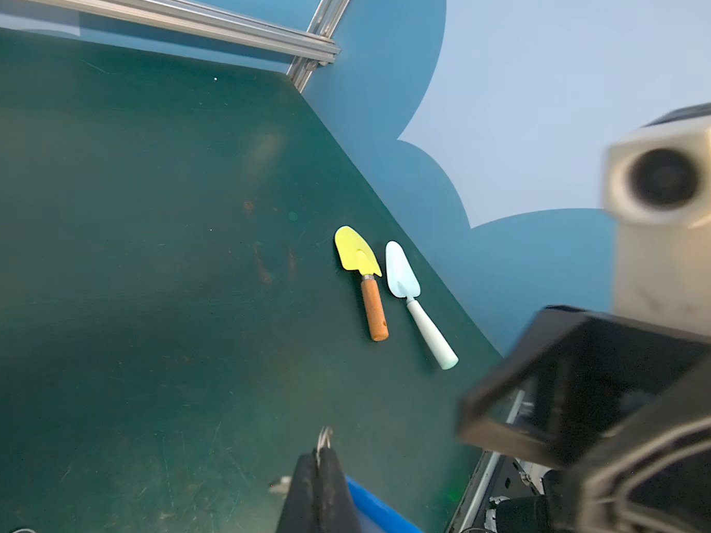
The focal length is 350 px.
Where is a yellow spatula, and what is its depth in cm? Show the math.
Pixel: (355, 253)
Endpoints: (344, 226), (388, 333)
Apparent span = sqrt((388 - 344)^2 + (333 - 226)^2) = 116 px
True span: about 17.1 cm
Depth = focal length * true span / apparent span = 350 * 17.1 / 116 = 51.6 cm
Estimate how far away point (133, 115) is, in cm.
43.5
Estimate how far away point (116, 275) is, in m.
0.323
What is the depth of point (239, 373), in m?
0.336
